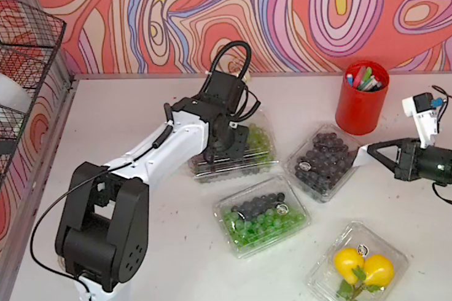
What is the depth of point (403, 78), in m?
1.23
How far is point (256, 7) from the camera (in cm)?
111.4
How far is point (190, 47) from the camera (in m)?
1.19
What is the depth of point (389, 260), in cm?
85.4
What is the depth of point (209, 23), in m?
1.14
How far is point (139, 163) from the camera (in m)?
0.56
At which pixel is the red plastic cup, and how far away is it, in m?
(363, 91), 1.047 m
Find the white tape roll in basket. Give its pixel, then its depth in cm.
(0, 89), 75.4 cm
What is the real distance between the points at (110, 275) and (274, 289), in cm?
43.7
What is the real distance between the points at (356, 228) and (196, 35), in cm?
62.6
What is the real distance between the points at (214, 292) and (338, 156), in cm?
38.4
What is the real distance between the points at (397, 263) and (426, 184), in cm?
18.8
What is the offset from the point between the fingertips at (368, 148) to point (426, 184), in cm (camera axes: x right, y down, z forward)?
8.3, 5.6, -6.7
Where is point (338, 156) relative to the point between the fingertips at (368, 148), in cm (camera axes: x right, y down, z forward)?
-2.6, 2.9, 16.3
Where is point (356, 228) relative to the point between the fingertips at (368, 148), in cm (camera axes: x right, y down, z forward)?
-0.8, 16.2, 6.3
